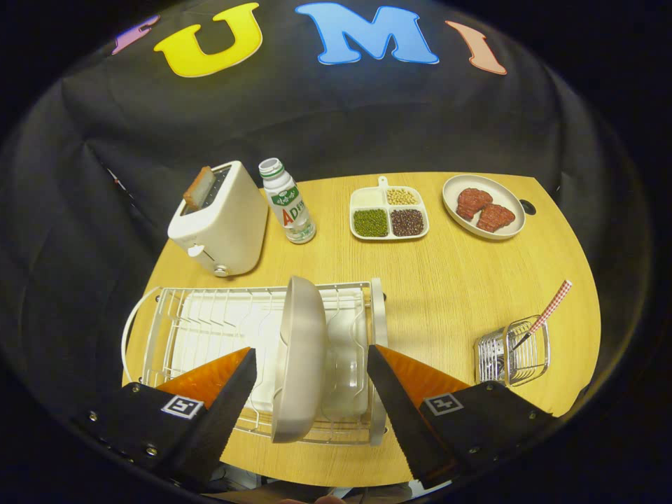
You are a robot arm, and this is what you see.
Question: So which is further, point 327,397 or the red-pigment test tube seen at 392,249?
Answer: Red-pigment test tube not found

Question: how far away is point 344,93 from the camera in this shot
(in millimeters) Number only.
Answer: 461

